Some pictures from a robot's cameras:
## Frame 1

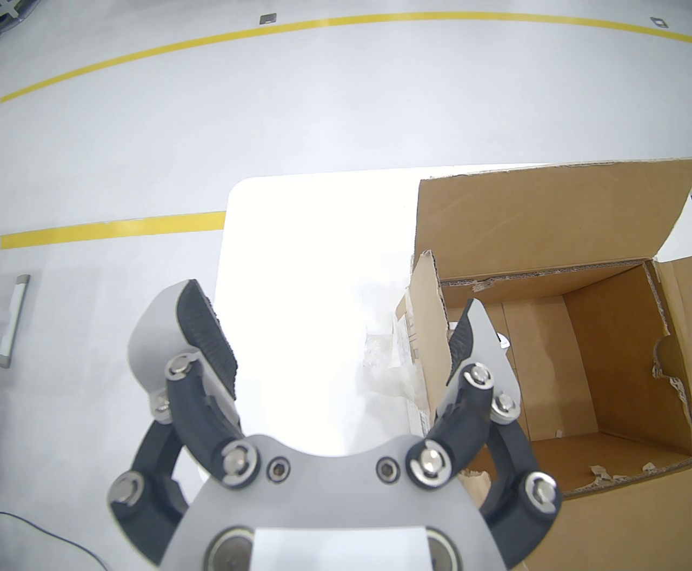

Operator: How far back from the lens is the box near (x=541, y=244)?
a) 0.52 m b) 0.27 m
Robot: b) 0.27 m
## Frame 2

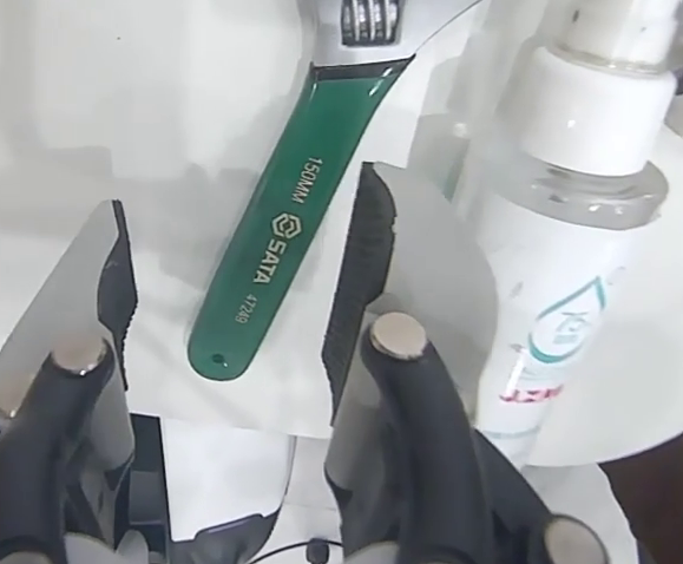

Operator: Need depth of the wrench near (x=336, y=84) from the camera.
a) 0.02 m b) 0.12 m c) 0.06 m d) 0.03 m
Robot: b) 0.12 m
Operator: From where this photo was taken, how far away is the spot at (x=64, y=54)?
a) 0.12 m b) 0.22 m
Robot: a) 0.12 m
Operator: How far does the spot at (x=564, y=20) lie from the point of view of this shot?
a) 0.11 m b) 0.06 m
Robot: a) 0.11 m
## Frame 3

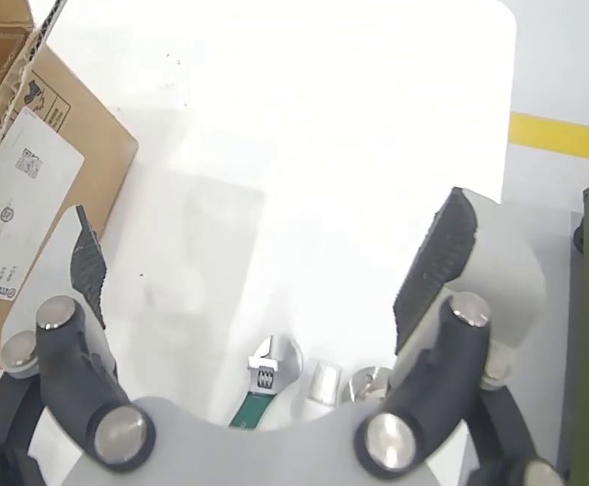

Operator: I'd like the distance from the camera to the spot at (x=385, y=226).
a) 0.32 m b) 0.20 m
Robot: a) 0.32 m
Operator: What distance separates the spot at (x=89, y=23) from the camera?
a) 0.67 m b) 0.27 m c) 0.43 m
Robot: c) 0.43 m
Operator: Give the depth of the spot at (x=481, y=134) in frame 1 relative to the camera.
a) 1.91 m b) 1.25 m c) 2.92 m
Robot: b) 1.25 m
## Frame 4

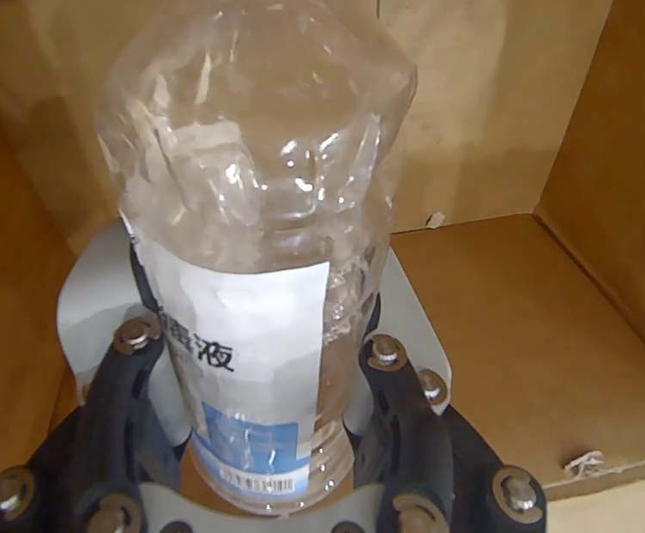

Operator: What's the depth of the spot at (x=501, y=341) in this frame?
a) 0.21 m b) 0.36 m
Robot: a) 0.21 m
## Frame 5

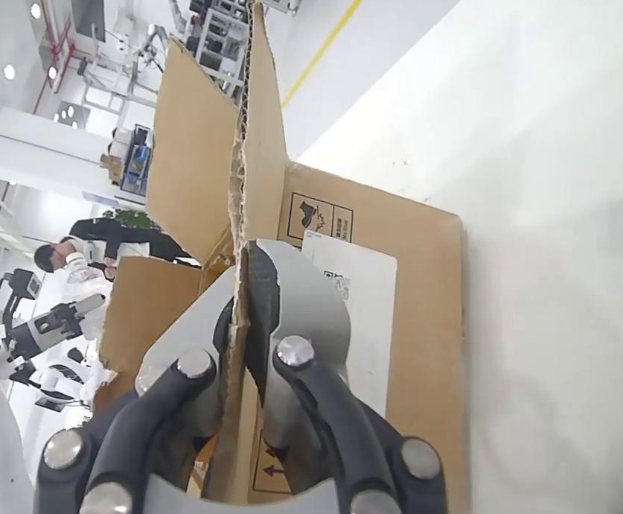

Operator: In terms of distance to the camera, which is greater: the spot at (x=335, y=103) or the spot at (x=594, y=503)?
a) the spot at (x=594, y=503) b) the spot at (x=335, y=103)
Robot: b) the spot at (x=335, y=103)
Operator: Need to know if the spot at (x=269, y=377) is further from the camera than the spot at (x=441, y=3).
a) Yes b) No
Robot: b) No
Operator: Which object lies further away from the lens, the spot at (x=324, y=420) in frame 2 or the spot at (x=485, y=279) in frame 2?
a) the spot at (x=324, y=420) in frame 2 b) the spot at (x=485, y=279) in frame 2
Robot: a) the spot at (x=324, y=420) in frame 2
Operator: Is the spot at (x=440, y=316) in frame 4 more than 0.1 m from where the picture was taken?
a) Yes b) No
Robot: a) Yes
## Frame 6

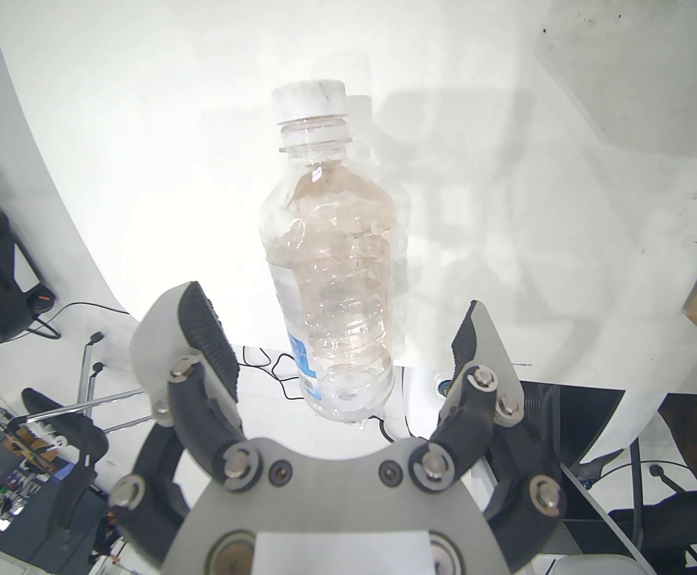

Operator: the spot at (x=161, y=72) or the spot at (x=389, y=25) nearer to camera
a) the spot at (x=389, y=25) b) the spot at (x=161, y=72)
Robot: a) the spot at (x=389, y=25)
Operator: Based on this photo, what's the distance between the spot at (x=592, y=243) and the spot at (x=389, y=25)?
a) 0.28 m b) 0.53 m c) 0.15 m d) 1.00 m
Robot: c) 0.15 m
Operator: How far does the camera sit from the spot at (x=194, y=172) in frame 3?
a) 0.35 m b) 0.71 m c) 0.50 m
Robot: a) 0.35 m
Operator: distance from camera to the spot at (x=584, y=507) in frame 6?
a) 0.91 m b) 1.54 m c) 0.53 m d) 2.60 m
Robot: c) 0.53 m
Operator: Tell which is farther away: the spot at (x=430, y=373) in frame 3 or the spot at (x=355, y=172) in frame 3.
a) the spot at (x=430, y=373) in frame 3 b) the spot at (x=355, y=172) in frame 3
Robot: b) the spot at (x=355, y=172) in frame 3
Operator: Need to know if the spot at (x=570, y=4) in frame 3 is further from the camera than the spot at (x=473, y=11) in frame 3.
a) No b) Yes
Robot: b) Yes
